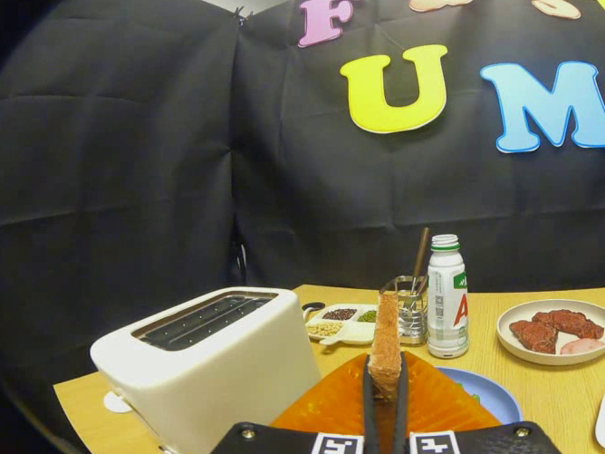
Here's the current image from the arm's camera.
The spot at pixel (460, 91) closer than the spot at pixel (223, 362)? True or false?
False
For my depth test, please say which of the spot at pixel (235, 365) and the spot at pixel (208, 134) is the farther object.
It's the spot at pixel (208, 134).
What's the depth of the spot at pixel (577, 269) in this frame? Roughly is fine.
Roughly 0.48 m.
